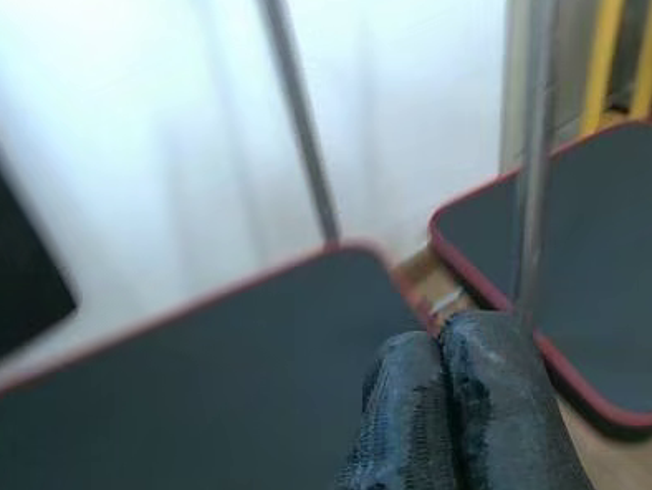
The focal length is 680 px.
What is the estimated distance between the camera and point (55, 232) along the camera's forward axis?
75.4cm

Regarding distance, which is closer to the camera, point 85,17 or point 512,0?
point 85,17

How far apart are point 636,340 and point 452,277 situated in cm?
19.4

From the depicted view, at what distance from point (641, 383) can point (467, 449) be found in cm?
46.3

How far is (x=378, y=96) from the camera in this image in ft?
3.056

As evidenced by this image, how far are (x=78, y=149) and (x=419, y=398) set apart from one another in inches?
27.92

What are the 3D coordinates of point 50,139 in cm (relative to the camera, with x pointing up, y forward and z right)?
(10.5, 70.0, -27.1)

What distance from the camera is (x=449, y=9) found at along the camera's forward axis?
92.4 centimetres

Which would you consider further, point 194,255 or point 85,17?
point 194,255

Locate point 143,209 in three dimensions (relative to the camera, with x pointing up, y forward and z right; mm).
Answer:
(41, 810, -209)

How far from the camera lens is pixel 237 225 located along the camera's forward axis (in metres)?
0.908

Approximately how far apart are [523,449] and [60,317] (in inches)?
29.56

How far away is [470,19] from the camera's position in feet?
3.159

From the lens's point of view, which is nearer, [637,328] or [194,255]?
[637,328]

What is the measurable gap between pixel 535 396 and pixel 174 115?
742 millimetres

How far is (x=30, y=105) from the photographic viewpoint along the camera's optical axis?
26.34 inches

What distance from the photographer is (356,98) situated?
0.907m

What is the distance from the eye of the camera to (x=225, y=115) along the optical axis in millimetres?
809

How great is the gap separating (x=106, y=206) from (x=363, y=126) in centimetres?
36.0

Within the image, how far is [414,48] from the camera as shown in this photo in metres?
0.924

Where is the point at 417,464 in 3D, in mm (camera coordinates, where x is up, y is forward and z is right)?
(-22, 67, 9)

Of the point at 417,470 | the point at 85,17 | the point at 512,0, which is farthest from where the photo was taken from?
the point at 512,0

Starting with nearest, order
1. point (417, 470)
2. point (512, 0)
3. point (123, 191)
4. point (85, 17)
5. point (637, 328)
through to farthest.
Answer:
point (417, 470), point (637, 328), point (85, 17), point (123, 191), point (512, 0)
